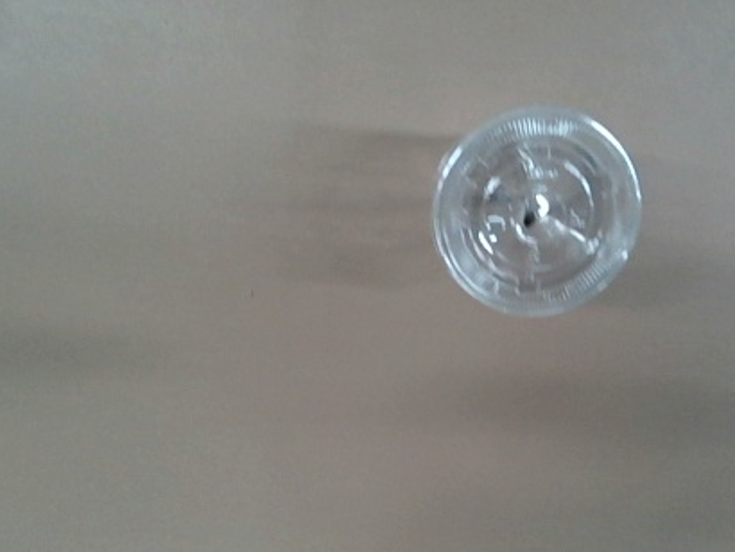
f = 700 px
Compute the norm of the vector from the spot at pixel (671, 524) to the spot at pixel (300, 346).
[1] 12.9 inches
[2] 7.5 inches
[1]

Compute the norm of the vector from the spot at pixel (72, 156) to the spot at pixel (680, 534).
[1] 20.9 inches
[2] 12.3 inches
[1]

Compute the norm of the vector from the spot at pixel (710, 251) to the spot at pixel (409, 389).
[1] 29.4 inches
[2] 13.6 inches
[3] 9.2 inches
[4] 20.0 inches
[3]

I want to know how far the spot at pixel (409, 389) is from the camera.
[1] 19.8 inches
[2] 132.2 inches
[3] 70.2 inches
[4] 37.3 inches
[1]

